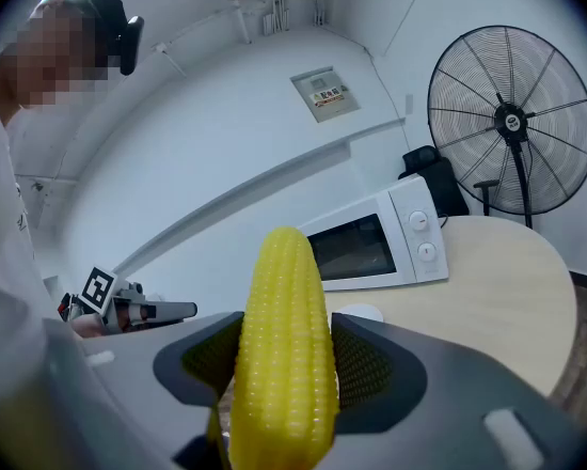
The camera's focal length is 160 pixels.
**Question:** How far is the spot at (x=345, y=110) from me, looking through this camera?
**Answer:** 118.9 centimetres.

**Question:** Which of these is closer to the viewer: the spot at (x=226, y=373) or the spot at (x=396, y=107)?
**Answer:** The spot at (x=226, y=373).

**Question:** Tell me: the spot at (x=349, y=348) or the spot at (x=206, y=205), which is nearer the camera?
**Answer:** The spot at (x=349, y=348).

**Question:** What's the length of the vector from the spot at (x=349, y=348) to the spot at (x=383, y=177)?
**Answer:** 155.4 centimetres.

